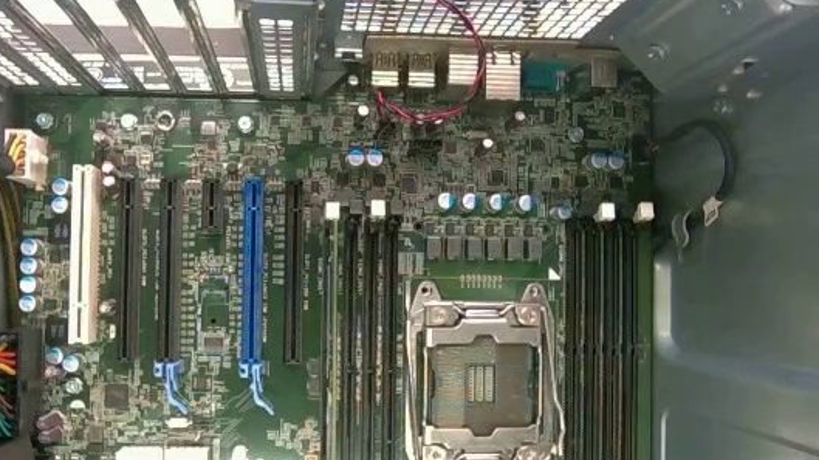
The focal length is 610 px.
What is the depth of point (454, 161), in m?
0.31
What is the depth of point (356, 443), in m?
0.31
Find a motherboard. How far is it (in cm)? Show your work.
Location: (282, 295)
Endpoints: (48, 347), (650, 335)
Size in the image = sqrt((650 - 48)^2 + (347 - 335)^2) = 602 px
Physical size: about 30.5 cm
Depth = focal length * physical size / size in the image = 610 * 30.5 / 602 = 30.9 cm
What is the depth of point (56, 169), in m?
0.30
